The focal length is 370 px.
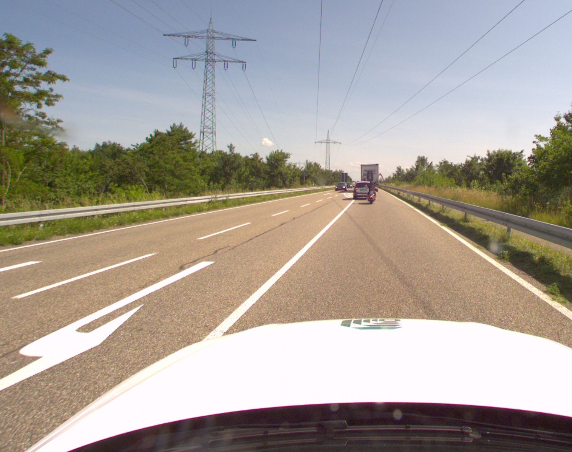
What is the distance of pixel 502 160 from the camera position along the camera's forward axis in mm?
36975

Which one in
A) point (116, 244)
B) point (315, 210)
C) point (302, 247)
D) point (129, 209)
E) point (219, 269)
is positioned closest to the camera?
point (219, 269)

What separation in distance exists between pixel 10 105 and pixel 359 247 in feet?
64.3

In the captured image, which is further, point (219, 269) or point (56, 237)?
point (56, 237)

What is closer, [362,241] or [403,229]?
[362,241]

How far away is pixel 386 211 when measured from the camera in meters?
18.0

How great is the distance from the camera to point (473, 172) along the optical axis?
49.4 meters

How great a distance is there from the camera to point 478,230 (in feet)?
30.8

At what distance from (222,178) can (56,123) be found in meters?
25.0

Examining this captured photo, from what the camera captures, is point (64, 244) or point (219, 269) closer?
point (219, 269)

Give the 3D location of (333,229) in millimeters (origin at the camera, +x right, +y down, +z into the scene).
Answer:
(1580, 114, 11710)

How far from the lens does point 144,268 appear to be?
24.5 feet

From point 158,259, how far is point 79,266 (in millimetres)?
1272

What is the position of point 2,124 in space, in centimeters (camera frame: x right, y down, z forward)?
(-1538, -580, 2393)

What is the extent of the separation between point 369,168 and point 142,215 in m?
39.5

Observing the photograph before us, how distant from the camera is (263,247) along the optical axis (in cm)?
904

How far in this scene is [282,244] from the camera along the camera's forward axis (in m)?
9.27

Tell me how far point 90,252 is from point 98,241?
1881 mm

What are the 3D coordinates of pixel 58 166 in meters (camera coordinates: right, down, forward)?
(-14.97, -4.21, 28.75)

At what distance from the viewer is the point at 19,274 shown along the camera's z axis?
7538 millimetres

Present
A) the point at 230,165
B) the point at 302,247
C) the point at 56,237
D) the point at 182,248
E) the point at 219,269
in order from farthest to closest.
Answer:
the point at 230,165 > the point at 56,237 > the point at 182,248 > the point at 302,247 > the point at 219,269

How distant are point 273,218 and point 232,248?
271 inches

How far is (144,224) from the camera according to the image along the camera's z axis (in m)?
15.5
